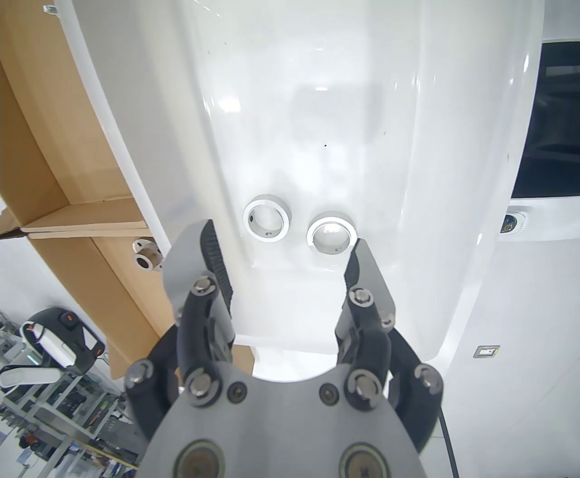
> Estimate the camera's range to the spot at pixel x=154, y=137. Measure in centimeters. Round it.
14
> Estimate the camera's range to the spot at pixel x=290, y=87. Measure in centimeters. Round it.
17
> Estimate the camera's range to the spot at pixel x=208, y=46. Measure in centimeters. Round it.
16
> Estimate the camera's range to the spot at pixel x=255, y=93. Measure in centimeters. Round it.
17
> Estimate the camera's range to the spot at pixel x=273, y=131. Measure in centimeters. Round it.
19
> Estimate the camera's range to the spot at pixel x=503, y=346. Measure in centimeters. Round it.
112
